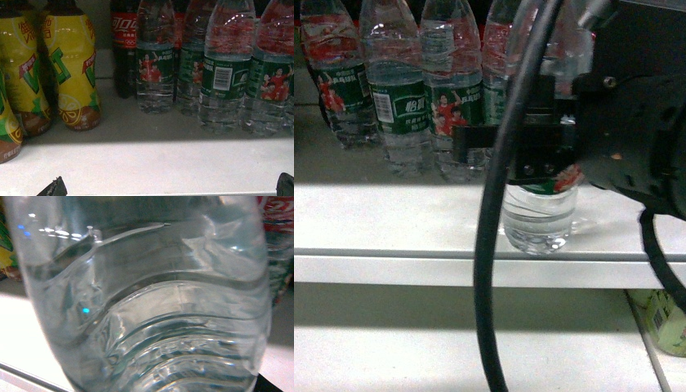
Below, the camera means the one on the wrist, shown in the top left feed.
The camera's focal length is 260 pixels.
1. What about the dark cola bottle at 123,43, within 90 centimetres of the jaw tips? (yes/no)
yes
